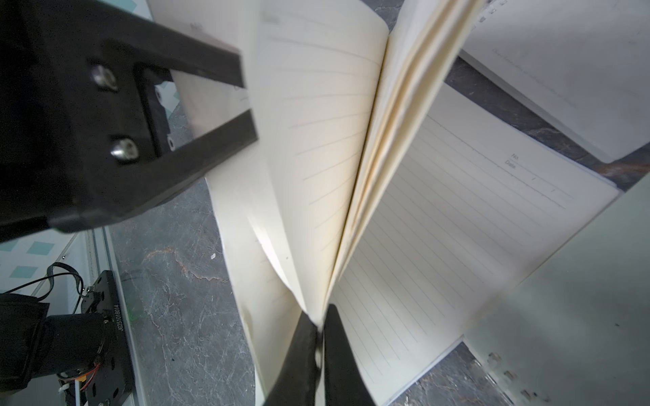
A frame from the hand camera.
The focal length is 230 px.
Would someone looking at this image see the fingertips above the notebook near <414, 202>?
No.
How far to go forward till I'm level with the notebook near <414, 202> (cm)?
Around 10.7cm.
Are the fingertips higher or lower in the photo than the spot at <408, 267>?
Lower.
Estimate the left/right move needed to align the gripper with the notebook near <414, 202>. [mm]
78mm right.
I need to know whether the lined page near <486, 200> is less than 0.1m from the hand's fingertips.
No.
